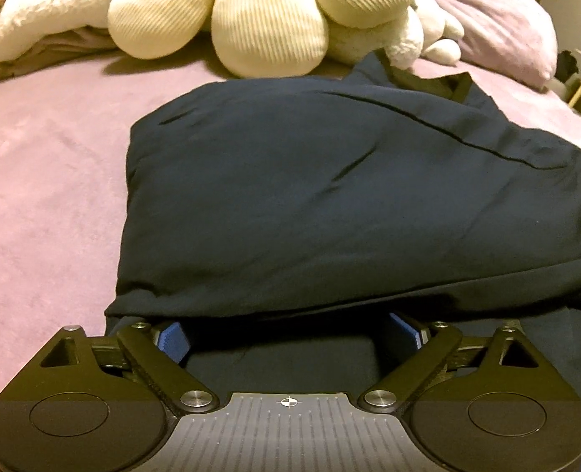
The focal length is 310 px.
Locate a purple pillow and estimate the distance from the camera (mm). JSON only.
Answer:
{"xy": [495, 16], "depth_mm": 449}

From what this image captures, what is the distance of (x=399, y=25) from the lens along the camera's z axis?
0.325 metres

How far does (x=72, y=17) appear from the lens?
0.345 metres

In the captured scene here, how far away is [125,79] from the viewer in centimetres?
34.0

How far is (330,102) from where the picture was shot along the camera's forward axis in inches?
6.58

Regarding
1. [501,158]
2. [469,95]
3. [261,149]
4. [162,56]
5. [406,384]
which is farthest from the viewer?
[162,56]

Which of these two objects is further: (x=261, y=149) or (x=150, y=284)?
(x=261, y=149)

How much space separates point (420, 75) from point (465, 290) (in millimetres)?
404

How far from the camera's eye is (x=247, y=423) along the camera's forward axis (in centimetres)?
5.4

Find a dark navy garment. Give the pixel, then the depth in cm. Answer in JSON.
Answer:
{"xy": [329, 191], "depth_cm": 13.7}

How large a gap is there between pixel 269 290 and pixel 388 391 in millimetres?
62

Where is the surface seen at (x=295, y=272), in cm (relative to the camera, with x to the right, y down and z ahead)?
(0.2, 1.4, 11.8)

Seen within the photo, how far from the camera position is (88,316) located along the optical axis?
0.143 metres

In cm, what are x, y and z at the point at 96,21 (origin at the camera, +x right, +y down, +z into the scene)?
(-33.3, -37.2, 36.3)

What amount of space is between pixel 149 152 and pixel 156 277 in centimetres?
7.5

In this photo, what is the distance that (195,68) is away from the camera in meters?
0.362

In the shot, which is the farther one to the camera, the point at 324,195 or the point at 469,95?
the point at 469,95

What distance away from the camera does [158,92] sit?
31.3 cm

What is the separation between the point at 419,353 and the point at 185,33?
0.435 m
